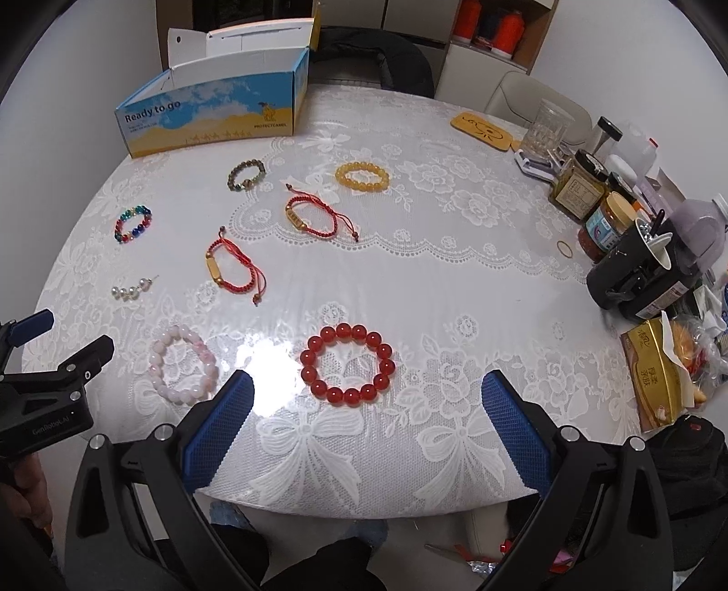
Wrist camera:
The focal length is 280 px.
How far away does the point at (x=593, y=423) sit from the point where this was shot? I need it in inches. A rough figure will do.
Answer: Around 9 in
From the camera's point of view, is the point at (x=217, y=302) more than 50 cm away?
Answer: Nope
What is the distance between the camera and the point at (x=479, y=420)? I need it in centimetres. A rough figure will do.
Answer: Around 22 cm
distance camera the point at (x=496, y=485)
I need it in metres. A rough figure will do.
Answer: Around 0.19 m
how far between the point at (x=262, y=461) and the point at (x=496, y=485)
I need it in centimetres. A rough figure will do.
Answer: Around 20 cm
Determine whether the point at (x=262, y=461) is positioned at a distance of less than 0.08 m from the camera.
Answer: Nope
